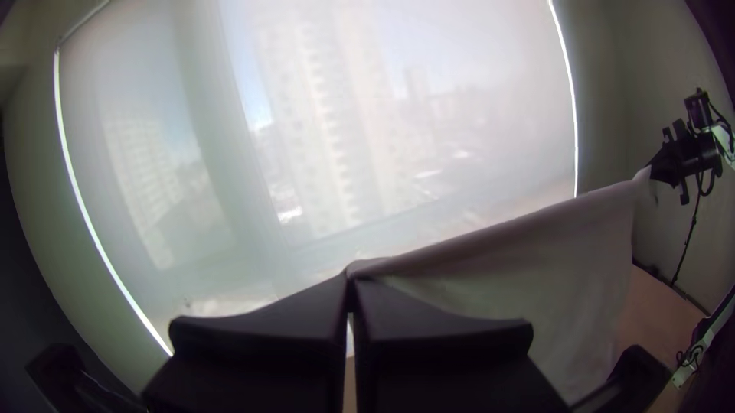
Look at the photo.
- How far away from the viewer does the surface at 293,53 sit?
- 572 mm
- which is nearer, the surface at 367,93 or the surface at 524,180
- the surface at 367,93
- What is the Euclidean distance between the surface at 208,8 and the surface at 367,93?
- 513 mm
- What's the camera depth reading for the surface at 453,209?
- 801 mm
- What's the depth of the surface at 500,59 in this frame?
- 660 mm
